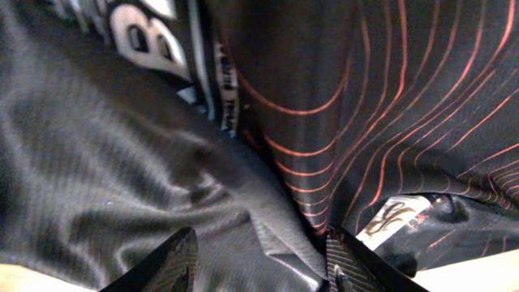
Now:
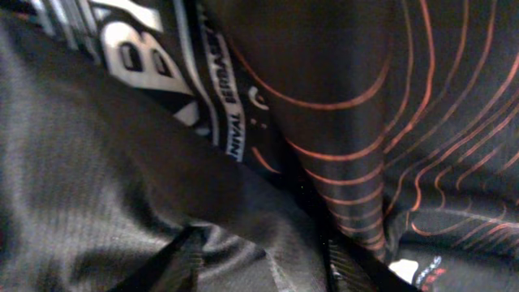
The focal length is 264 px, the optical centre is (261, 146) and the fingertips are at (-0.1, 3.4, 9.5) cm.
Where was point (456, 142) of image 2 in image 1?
[416, 125]
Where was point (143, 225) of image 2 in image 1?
[138, 193]
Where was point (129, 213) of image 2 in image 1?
[125, 181]
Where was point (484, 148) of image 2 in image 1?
[438, 132]
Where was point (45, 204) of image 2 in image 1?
[44, 172]
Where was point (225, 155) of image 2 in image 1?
[219, 131]
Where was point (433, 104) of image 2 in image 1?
[403, 95]
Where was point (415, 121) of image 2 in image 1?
[388, 109]
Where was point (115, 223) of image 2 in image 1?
[111, 190]
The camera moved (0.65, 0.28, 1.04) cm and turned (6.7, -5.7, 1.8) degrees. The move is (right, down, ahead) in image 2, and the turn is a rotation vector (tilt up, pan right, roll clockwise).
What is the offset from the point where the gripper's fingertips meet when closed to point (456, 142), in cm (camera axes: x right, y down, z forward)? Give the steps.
Same point in image 1: (416, 125)
Lens distortion: small
With the camera's turn undone = (416, 125) rotated by (-6.7, 5.7, -1.8) degrees = (453, 150)
Disparity in y = 150 − 142 = 8 px, too small to triangulate
Estimated depth ≈ 8.6 cm
Right of the camera = (x − centre x) × depth ÷ focal length = (456 − 261) × 8.6 ÷ 264 = 6.4 cm
Down from the camera = (y − centre y) × depth ÷ focal length = (142 − 146) × 8.6 ÷ 264 = -0.1 cm
From the fingertips = (right, down, depth) − fingertips = (6.4, -0.1, 8.6) − (-0.1, 3.4, 9.5) = (6.5, -3.5, -0.9) cm
Would closing now pinch that exact spot? no
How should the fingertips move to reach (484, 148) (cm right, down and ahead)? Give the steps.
Same point in image 1: (438, 132)
Lens distortion: small
With the camera's turn undone = (438, 132) rotated by (-6.7, 5.7, -1.8) degrees = (479, 157)
Disparity in y = 157 − 148 = 9 px, too small to triangulate
Estimated depth ≈ 8.9 cm
Right of the camera ≈ 7.7 cm
Down from the camera ≈ 0.0 cm
From the fingertips = (right, down, depth) − fingertips = (7.7, 0.0, 8.9) − (-0.1, 3.4, 9.5) = (7.8, -3.4, -0.6) cm
Would closing now pinch that exact spot? no
